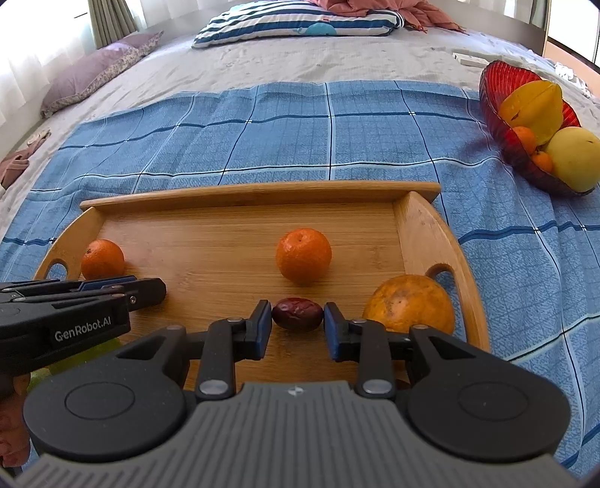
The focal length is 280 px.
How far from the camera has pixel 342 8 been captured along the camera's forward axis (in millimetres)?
630

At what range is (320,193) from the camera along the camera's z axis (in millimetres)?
229

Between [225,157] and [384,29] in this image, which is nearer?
[225,157]

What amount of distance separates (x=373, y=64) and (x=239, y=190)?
0.455m

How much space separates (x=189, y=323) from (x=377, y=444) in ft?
0.560

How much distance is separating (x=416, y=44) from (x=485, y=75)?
0.493 metres

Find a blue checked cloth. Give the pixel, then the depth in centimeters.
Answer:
[375,124], 31.3 centimeters

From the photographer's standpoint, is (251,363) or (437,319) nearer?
(437,319)

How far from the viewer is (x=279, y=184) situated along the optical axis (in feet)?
0.762

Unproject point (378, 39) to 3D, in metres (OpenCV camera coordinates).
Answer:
(0.235, -0.576, 0.632)

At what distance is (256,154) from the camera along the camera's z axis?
29.2cm

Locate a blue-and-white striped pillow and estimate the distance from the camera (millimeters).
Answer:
[300,22], 670 millimeters

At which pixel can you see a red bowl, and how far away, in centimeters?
(498,80), 25.4 centimeters

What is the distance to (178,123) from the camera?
0.358 m

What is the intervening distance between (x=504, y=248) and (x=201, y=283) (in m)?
0.248

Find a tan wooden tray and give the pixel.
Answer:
(240, 193)

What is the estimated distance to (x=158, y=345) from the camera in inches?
3.00

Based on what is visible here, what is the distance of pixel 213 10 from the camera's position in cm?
101.9

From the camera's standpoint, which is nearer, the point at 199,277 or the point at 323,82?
the point at 199,277

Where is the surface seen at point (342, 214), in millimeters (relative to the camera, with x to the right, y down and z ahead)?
(37, -20, 225)

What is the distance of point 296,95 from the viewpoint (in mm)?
372
